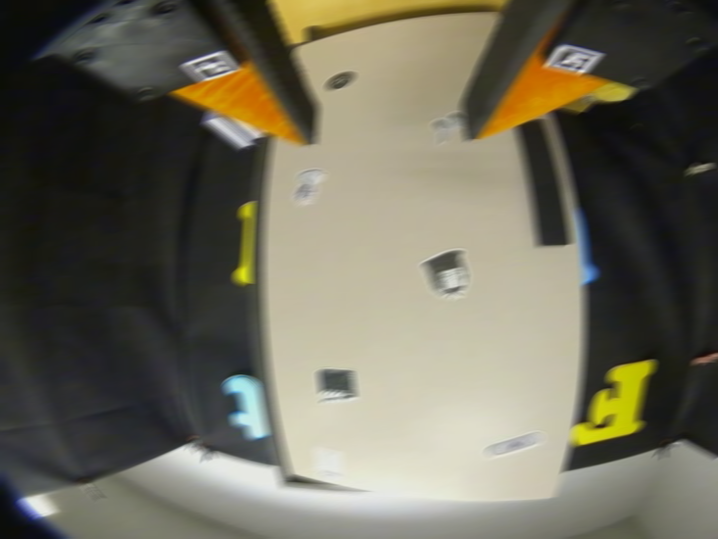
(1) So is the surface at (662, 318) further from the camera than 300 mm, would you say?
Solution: yes
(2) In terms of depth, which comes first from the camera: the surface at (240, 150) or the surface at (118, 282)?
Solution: the surface at (118, 282)
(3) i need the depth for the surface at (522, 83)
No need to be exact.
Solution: 86 mm
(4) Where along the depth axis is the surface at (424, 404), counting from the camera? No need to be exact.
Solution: 290 mm
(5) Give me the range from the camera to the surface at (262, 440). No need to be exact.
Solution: 958 mm
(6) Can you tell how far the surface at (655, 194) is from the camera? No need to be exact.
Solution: 596 mm
